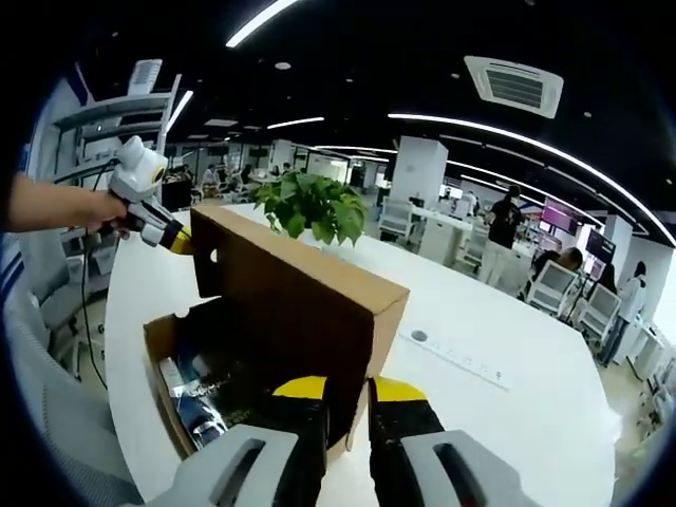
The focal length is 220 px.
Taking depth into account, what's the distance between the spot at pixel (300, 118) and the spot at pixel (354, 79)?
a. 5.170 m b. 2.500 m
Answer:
b
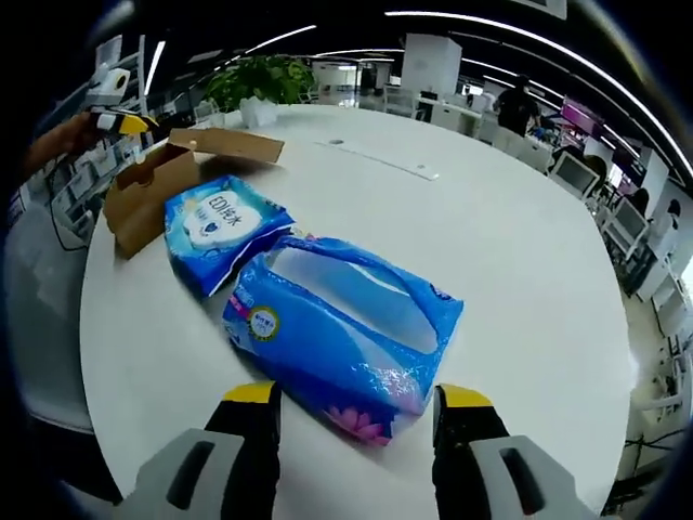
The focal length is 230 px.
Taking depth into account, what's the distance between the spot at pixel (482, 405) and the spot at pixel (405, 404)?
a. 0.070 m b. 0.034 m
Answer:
b
